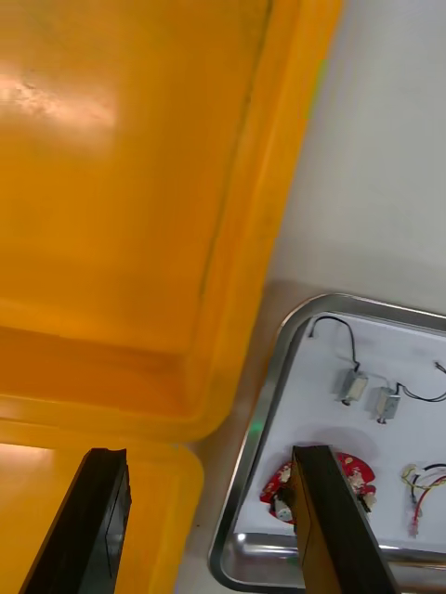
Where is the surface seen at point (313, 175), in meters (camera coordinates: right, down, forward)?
(0.064, -0.072, 0.235)

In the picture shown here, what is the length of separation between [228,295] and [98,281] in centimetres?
10.0

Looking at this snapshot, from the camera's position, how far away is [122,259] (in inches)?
9.26

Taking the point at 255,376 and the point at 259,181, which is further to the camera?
the point at 255,376

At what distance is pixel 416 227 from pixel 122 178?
0.657ft

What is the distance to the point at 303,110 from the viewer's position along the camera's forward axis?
0.160 m

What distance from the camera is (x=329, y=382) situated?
27.6 cm

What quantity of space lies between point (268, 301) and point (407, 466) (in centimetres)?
19.9

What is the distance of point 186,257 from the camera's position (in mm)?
239

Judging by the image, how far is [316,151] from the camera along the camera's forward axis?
23.1 centimetres

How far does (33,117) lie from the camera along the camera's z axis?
0.207m

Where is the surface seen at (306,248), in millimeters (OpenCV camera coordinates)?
(62, -27, 247)

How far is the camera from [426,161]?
9.42 inches

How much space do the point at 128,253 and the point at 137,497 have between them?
0.196 metres

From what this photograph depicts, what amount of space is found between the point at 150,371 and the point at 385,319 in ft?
0.509

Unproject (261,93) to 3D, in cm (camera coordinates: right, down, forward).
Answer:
(2.7, -10.9, 20.4)

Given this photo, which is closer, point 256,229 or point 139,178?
point 256,229

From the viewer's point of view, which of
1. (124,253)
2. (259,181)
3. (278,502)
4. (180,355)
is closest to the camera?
(259,181)

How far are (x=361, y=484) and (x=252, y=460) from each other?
10.0 cm

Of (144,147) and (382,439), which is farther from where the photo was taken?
(382,439)

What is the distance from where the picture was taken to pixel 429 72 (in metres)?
0.224

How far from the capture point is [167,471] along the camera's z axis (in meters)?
0.206

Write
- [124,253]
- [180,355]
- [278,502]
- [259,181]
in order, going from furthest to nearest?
[278,502]
[180,355]
[124,253]
[259,181]
